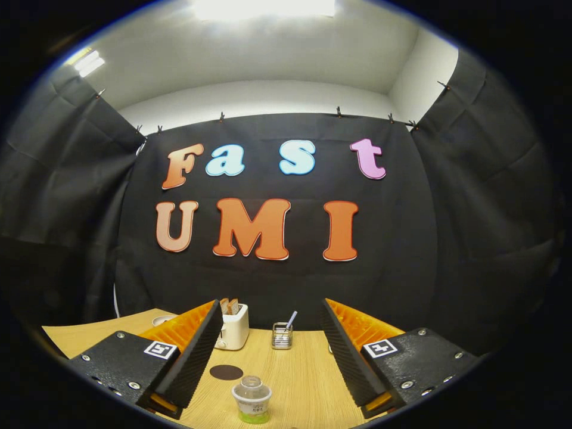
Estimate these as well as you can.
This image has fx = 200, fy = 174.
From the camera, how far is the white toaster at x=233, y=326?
Approx. 49.7 centimeters.
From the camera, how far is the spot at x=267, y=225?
Approx. 82.6 centimeters.
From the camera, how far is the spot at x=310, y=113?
Approx. 108.7 centimeters.
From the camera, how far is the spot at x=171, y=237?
Approx. 87.7 centimeters.
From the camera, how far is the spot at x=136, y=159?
Approx. 112.5 centimeters.
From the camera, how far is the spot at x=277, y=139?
Approx. 100.9 centimeters.
